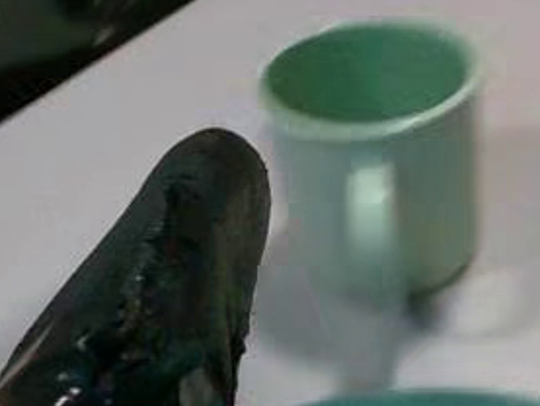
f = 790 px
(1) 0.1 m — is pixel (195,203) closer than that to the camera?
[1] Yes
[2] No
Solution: 1
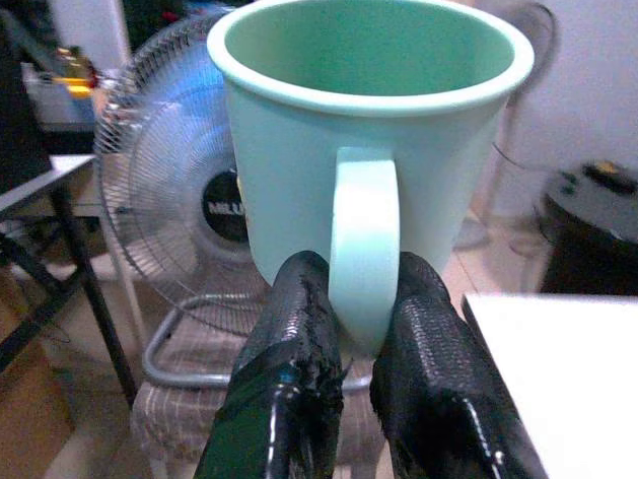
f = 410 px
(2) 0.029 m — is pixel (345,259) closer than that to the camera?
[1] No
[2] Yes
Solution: 1
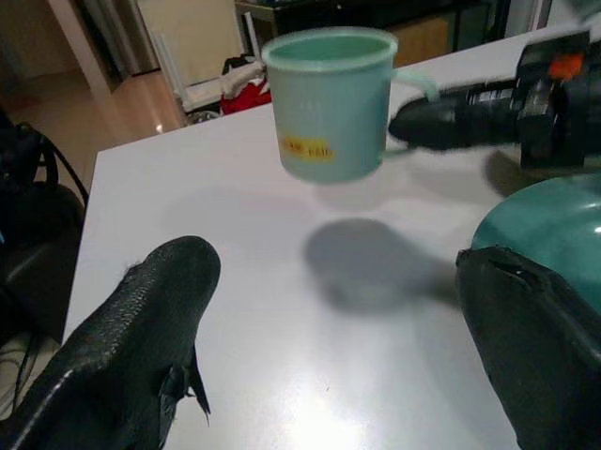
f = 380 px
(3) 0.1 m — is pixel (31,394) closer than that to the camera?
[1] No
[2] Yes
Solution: 2
